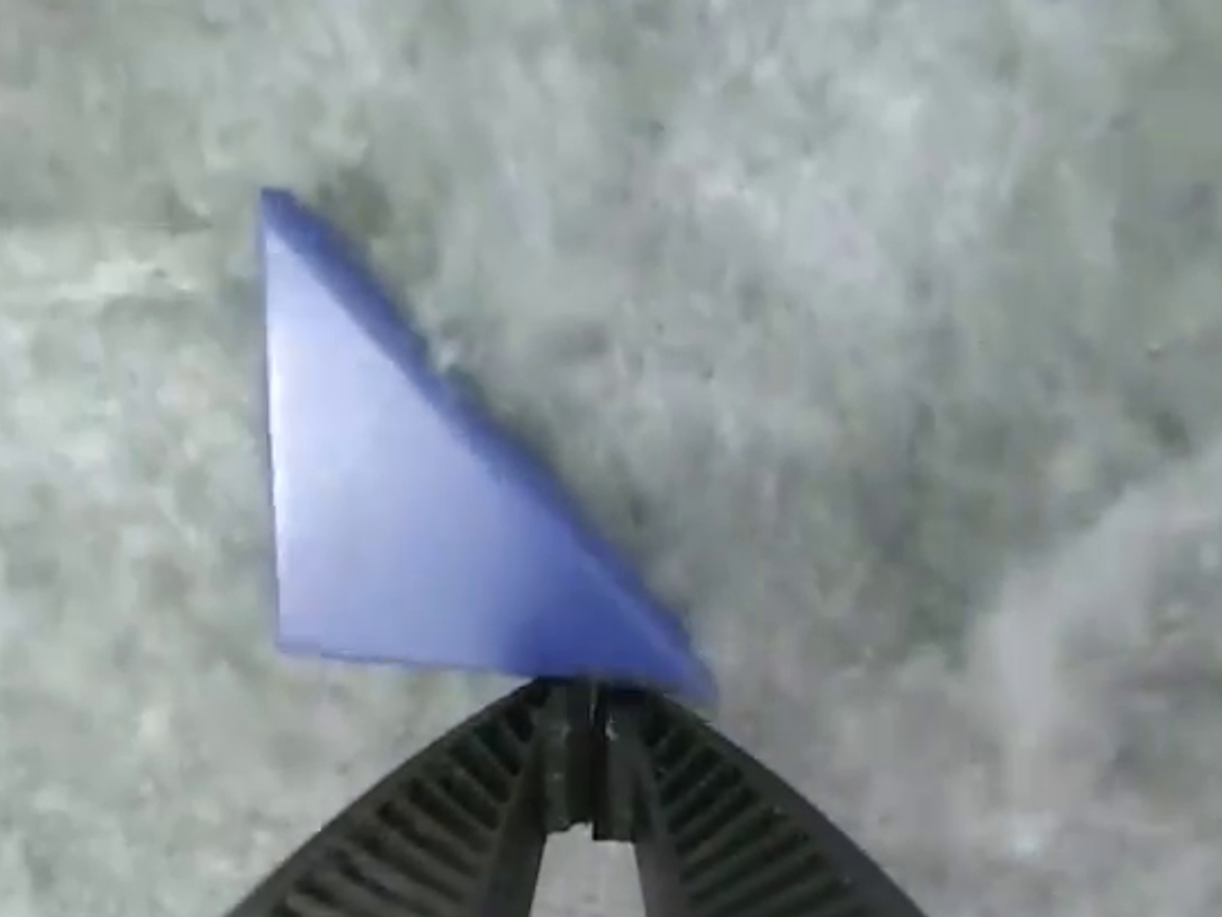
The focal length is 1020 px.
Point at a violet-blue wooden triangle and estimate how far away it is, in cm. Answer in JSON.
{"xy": [412, 522], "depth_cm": 11.3}
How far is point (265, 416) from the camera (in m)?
0.115
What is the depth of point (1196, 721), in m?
0.128
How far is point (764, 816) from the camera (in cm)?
10.1
